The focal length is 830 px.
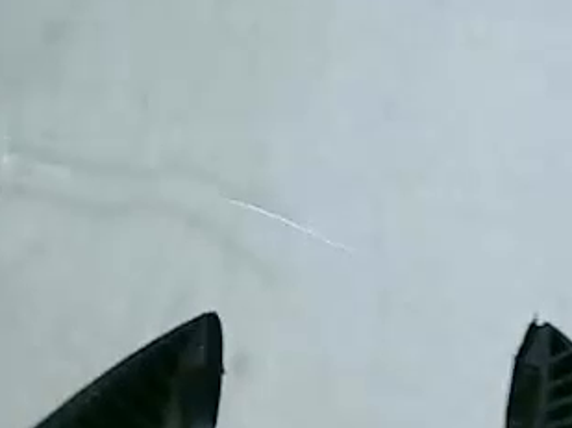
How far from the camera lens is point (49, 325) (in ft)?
0.870

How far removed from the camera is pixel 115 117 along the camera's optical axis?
11.29 inches

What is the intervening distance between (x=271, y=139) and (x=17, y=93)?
0.290 ft

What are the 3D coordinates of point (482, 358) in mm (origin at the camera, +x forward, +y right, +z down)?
(320, 76, 56)

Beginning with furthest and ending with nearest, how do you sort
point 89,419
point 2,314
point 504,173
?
point 504,173 > point 2,314 > point 89,419

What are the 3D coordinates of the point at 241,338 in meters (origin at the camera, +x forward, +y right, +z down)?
(0.288, -0.015, 0.043)

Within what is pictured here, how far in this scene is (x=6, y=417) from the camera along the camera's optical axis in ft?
0.837

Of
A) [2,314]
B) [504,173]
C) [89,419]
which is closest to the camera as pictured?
[89,419]

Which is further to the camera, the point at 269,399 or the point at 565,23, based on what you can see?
the point at 565,23

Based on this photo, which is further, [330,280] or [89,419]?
[330,280]

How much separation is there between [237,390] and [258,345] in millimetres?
17

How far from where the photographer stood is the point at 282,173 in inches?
12.01

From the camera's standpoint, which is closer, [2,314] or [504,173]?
[2,314]

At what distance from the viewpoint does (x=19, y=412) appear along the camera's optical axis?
257 millimetres

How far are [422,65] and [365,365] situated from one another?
12.2 centimetres

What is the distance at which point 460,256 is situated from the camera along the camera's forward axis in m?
0.325

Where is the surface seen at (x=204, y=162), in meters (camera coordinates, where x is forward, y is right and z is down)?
(0.295, -0.029, -0.018)

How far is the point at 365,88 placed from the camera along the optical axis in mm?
325

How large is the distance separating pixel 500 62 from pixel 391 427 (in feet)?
0.516

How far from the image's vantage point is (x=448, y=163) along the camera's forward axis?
332 mm

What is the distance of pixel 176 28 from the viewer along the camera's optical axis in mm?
301

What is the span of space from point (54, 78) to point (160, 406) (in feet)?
0.631

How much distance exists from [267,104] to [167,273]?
74 mm
